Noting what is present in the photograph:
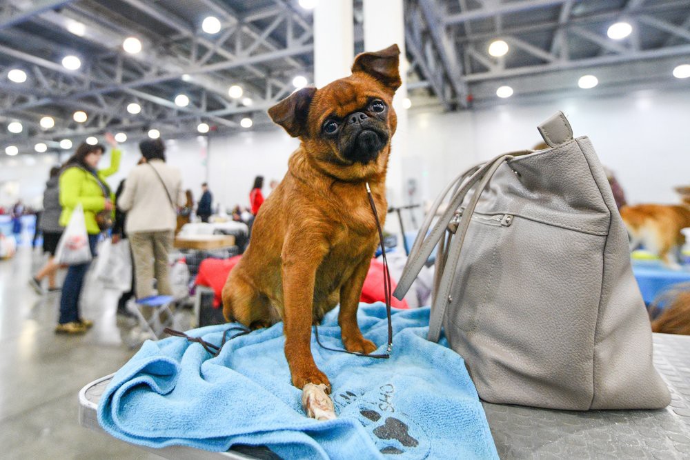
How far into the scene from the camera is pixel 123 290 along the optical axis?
358 cm

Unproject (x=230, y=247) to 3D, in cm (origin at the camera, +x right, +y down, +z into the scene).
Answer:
(-138, 21, 427)

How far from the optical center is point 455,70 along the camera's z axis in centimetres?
756

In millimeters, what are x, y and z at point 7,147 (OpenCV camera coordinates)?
(-16917, -4113, 17656)

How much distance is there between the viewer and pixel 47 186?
4699 millimetres

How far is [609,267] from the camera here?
70cm

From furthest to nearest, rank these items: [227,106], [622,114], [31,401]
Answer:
[227,106] → [622,114] → [31,401]

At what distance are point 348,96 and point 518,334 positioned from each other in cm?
72

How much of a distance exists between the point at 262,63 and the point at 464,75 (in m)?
5.10

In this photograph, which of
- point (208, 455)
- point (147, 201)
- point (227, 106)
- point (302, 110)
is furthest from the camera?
point (227, 106)

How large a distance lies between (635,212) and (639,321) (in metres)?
2.87

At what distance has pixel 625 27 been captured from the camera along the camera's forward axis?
17.5 feet

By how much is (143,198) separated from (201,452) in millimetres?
3126

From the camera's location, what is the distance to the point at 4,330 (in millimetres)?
3496

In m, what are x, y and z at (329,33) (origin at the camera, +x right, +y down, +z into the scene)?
(-0.15, -1.94, 3.48)

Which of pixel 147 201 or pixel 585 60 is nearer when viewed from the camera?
pixel 147 201

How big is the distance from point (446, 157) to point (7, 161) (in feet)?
75.9

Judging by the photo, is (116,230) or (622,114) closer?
(116,230)

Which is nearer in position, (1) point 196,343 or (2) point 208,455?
(2) point 208,455

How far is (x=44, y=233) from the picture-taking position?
4176mm

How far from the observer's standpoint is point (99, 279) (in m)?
3.34

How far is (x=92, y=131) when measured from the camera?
13.8 metres

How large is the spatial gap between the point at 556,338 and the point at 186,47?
9440mm
